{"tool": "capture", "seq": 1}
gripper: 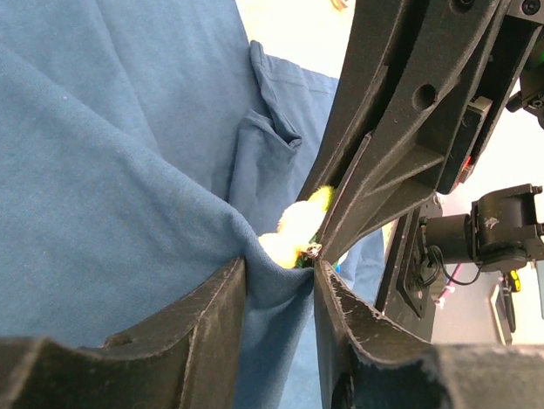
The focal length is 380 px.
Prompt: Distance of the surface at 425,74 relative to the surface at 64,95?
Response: 15.1 cm

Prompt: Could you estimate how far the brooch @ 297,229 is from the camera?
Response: 14.8 cm

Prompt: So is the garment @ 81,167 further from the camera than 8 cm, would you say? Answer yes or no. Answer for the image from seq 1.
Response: yes

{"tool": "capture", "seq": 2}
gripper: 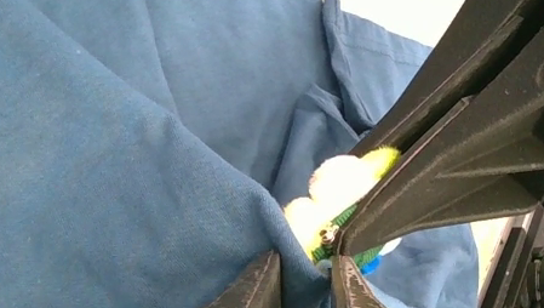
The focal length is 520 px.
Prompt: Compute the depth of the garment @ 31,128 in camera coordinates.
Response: 17.2 cm

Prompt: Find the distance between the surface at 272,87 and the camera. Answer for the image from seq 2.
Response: 26.6 cm

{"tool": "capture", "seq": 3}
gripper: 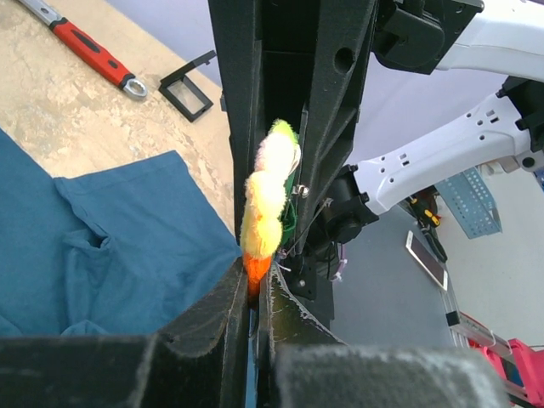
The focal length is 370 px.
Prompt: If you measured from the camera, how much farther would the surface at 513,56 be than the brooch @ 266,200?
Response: 18.7 cm

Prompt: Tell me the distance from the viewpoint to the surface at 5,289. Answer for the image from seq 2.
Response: 16.5 cm

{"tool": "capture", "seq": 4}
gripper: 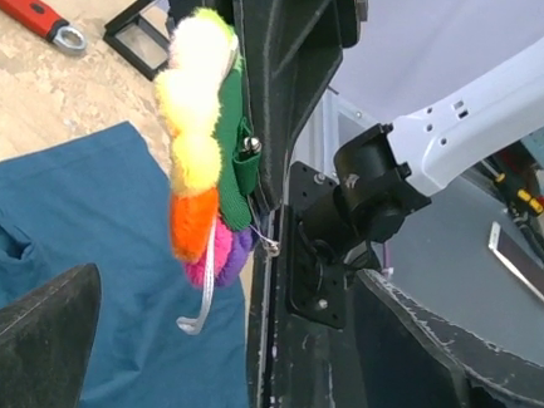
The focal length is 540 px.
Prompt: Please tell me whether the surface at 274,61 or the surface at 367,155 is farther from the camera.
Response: the surface at 367,155

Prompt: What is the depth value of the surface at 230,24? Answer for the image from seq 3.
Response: 14.7 cm

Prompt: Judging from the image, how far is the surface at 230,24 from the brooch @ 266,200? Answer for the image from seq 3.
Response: 7.7 cm

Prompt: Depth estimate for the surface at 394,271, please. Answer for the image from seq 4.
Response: 66.3 cm

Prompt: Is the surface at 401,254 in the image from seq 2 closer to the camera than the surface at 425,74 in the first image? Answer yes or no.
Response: no

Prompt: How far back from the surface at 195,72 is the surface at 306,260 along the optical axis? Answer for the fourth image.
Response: 44.3 cm

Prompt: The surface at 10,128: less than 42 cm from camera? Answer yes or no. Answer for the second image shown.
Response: yes

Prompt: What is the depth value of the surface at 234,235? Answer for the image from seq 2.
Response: 14.9 cm

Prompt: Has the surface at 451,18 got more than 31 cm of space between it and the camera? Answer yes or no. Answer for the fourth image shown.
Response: yes

